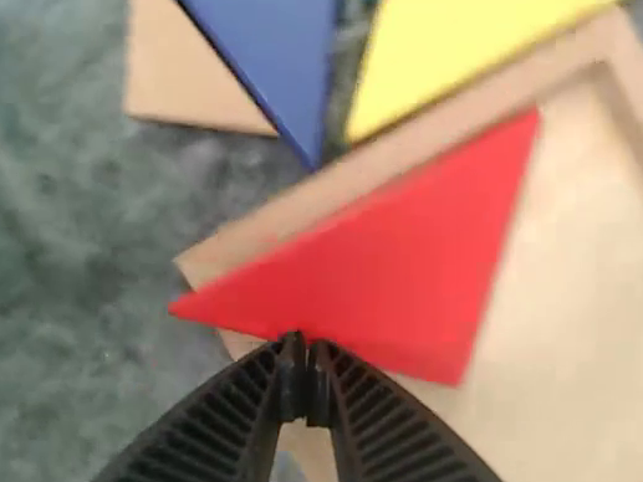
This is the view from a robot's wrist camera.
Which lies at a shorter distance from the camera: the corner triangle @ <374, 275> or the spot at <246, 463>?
spot at <246, 463>
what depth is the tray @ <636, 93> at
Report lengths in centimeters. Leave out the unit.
13.4
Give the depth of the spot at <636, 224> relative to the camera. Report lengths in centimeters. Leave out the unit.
14.1
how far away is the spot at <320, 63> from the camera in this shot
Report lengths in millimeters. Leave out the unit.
131
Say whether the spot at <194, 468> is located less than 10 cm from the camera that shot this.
Yes.
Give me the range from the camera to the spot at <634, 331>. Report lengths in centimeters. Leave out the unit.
14.0
